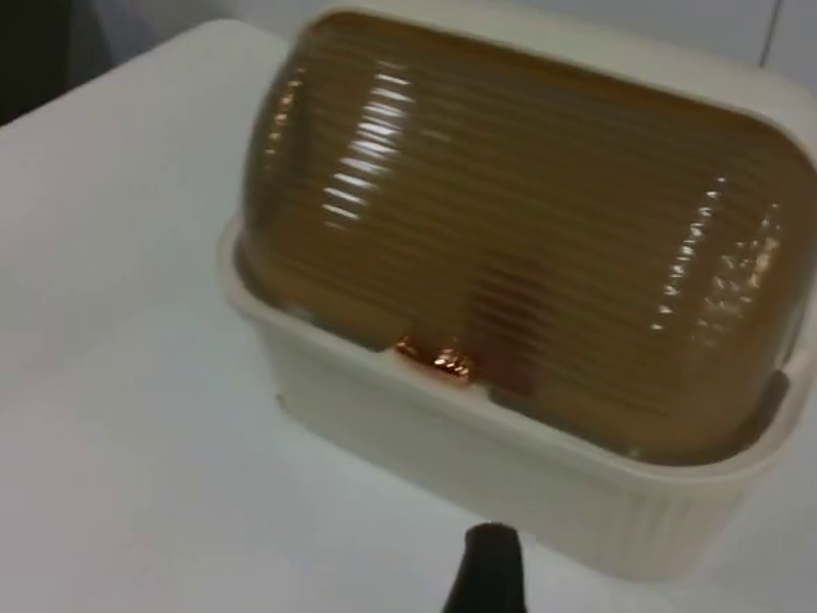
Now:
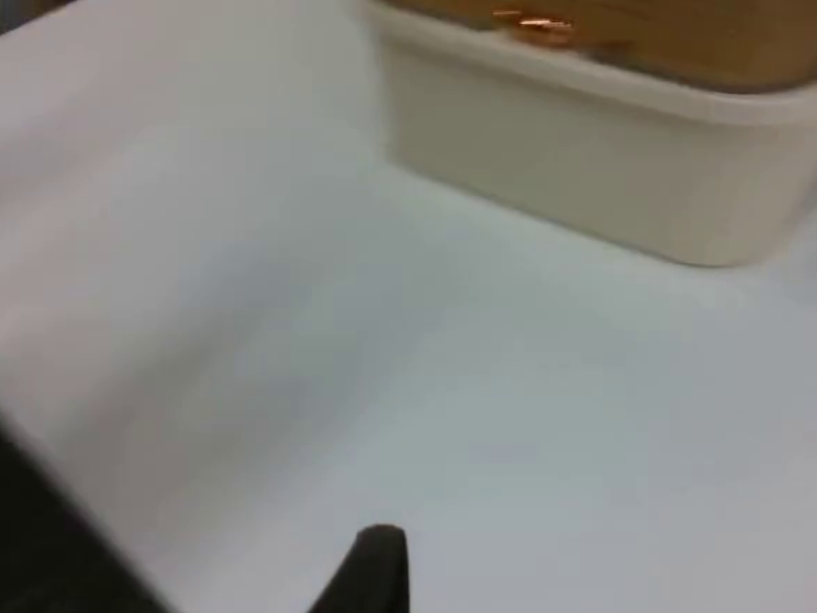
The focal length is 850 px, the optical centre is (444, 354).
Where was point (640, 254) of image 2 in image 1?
[545, 551]
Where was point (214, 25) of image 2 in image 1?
[78, 218]
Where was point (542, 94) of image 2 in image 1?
[441, 423]
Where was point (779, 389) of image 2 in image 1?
out of view
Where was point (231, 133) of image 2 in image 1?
[95, 370]
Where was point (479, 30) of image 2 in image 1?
[372, 349]
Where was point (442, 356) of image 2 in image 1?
out of view
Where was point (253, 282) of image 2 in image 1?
[117, 586]
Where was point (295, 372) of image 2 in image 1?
out of view
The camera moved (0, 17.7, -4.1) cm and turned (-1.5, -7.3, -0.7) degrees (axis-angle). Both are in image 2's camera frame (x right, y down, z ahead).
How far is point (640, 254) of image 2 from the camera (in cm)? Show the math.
In image 1: (545, 551)
Lens distortion: small
With the camera's turn undone = (545, 551) rotated by (1.5, 7.3, 0.7) degrees = (654, 534)
Parallax in y = 534 - 254 = 280 px
Pixels from centre = 534 - 354 = 180 px
Depth = (focal length * move down - pixels from centre * move ahead) / parallax = (850 * 17.7 - 180 * (-4.1)) / 280 = (15045 - (-738)) / 280 = 15783 / 280 = 56.4 cm
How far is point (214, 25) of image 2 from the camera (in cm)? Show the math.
In image 1: (78, 218)
Lens distortion: small
With the camera's turn undone = (78, 218) rotated by (1.5, 7.3, 0.7) degrees = (201, 198)
Parallax in y = 198 - 25 = 173 px
Pixels from centre = 198 - 354 = -156 px
Depth = (focal length * move down - pixels from centre * move ahead) / parallax = (850 * 17.7 - (-156) * (-4.1)) / 173 = (15045 - 639.6) / 173 = 14405.4 / 173 = 83.3 cm
